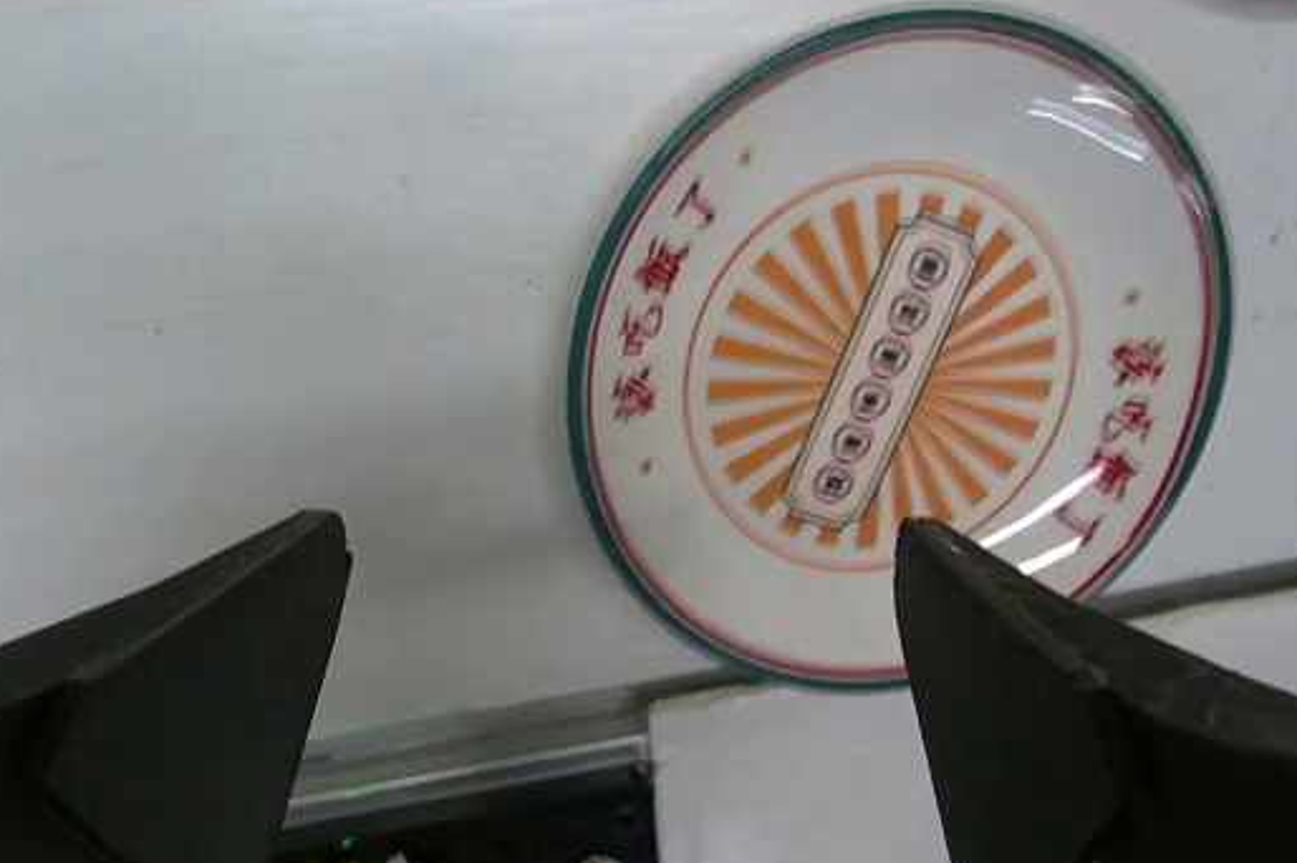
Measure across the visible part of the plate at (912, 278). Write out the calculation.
Physical span ≈ 20.9 cm
Edge pixels: (581, 491), (1209, 189)
Span in pixels = √((1209 − 581)² + (491 − 189)²) = 697 px
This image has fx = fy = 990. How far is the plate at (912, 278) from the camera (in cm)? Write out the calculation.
Distance = focal length × physical span ÷ span in pixels = 990 × 20.9 ÷ 697 = 29.7 cm
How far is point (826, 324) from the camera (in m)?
0.290
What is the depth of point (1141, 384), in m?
0.317
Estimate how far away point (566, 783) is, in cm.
32.0
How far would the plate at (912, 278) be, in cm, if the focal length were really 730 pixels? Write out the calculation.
Distance = focal length × physical span ÷ span in pixels = 730 × 20.9 ÷ 697 = 21.9 cm
